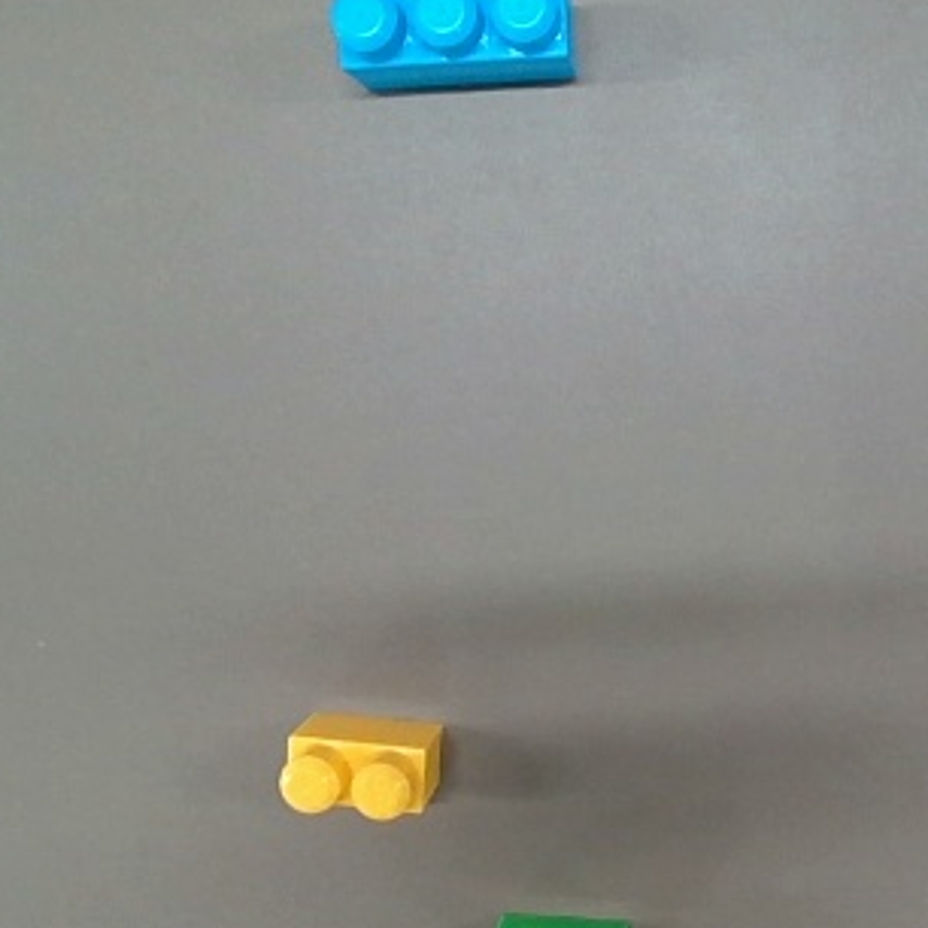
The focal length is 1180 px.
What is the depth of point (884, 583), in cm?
54.0
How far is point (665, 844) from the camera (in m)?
0.562
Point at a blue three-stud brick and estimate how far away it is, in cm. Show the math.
Pixel: (441, 34)
Edges: (338, 39), (569, 25)
Span in the image = sqrt((569 - 338)**2 + (39 - 25)**2) = 231 px
Real span ~ 9.1 cm
Depth = focal length * real span / span in the image = 1180 * 9.1 / 231 = 46.5 cm
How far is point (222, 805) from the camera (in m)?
0.566
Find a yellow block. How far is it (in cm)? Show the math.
Pixel: (368, 762)
Edges: (288, 758), (439, 775)
Span in the image = sqrt((439 - 288)**2 + (775 - 758)**2) = 152 px
Real span ~ 6.6 cm
Depth = focal length * real span / span in the image = 1180 * 6.6 / 152 = 51.2 cm
